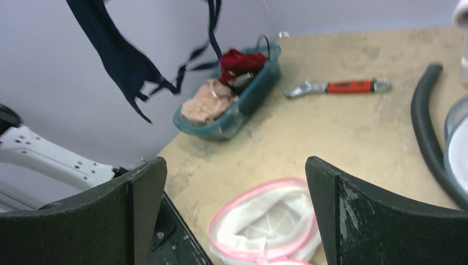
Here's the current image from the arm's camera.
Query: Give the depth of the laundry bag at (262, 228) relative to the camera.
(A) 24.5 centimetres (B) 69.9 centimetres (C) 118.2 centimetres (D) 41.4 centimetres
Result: D
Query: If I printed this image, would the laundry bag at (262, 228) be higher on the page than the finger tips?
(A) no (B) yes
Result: A
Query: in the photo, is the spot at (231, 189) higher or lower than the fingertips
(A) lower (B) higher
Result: A
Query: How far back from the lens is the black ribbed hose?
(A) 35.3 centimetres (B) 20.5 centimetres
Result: A
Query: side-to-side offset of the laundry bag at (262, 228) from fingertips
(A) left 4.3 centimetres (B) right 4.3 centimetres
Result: B
